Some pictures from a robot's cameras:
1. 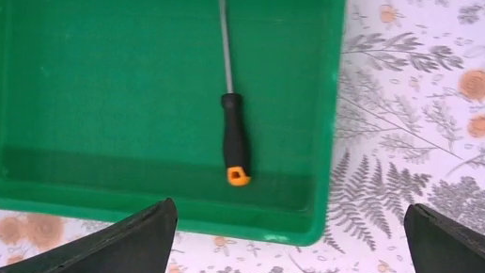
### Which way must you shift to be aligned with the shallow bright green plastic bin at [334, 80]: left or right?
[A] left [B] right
[B] right

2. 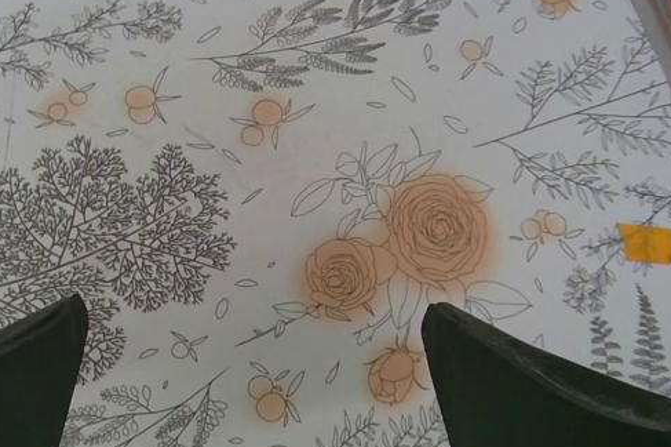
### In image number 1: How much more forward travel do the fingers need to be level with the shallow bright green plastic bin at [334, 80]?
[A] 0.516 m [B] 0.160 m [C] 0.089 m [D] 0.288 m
[B] 0.160 m

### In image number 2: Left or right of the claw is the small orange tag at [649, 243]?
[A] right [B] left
[A] right

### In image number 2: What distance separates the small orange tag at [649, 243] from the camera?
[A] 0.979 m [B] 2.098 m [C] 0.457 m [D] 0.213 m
[D] 0.213 m

